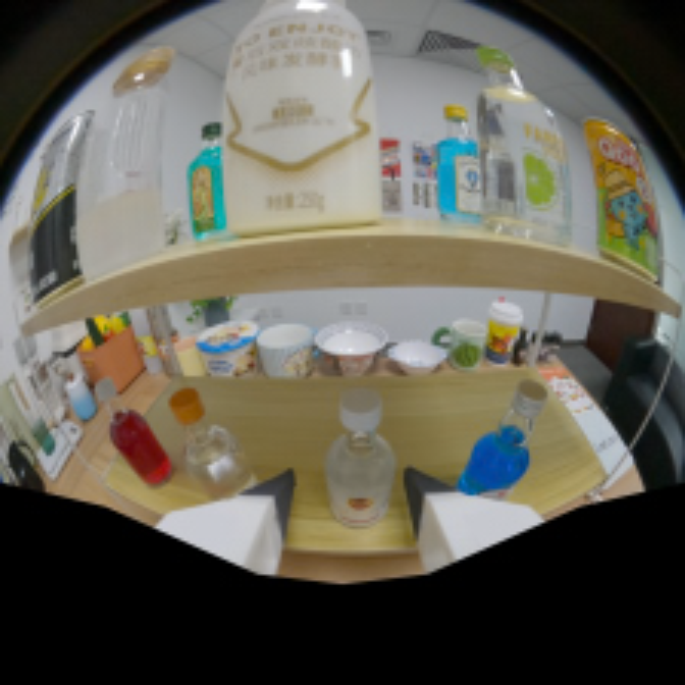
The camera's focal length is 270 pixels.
(1) distance from camera to pixel (x=148, y=328)? Round it. Don't use digits.
Solution: fifty-five centimetres
(2) At what distance from the camera does pixel (x=359, y=310) appear? Round it. Don't use digits.
Solution: two hundred one centimetres
(3) What distance separates pixel (x=310, y=396) from the camera? Round it. Don't use digits.
Solution: twenty-seven centimetres
